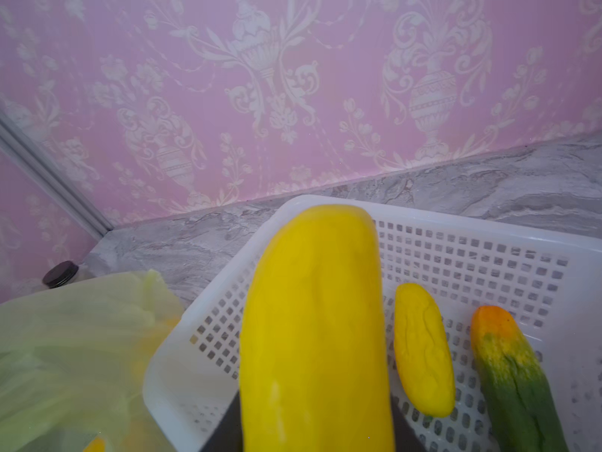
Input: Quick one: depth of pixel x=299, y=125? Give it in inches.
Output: 19.7 in
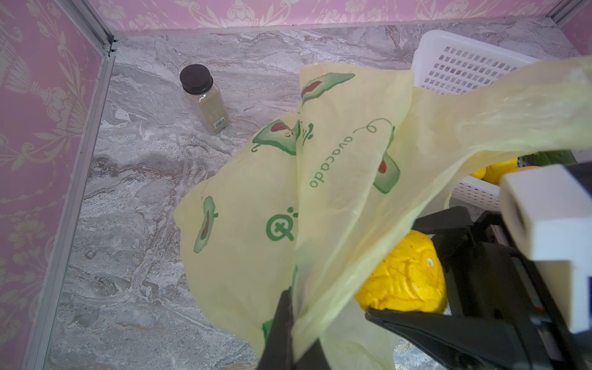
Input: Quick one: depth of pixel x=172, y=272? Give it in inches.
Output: 12.0 in
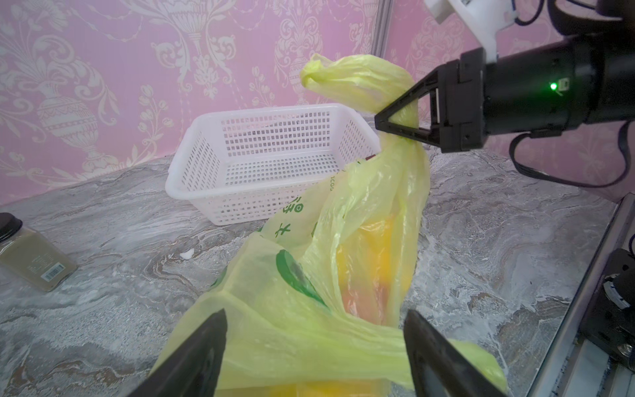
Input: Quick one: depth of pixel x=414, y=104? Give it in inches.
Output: 8.6 in
